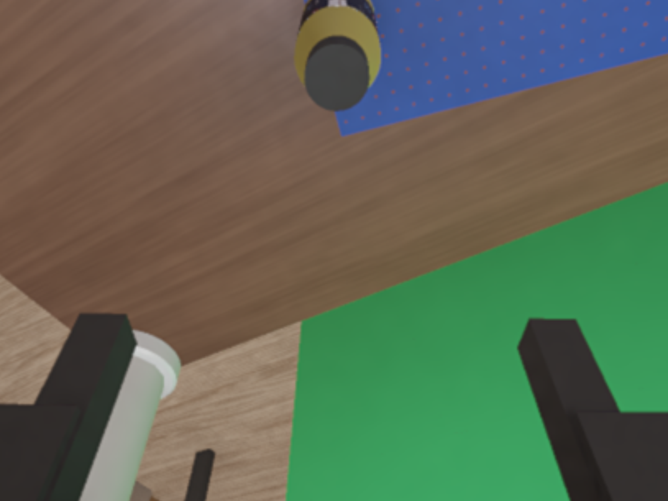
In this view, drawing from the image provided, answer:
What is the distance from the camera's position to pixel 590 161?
364 millimetres

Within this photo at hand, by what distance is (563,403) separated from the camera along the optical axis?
0.098 metres

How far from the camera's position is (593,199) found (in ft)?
1.255

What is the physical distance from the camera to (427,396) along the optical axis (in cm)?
71.4

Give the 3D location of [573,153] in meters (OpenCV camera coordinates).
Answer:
(0.165, -0.065, 0.361)

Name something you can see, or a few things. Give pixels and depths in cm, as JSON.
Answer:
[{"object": "bottle", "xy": [337, 46], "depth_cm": 23.1}]

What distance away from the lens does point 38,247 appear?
1.367 feet

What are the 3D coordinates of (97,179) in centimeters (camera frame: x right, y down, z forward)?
(-17.5, -5.0, 37.8)

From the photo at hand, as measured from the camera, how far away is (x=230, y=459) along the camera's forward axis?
2393 mm

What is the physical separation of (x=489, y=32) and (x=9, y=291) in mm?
1892

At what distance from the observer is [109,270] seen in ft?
1.413

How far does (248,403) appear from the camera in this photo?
2.109 metres
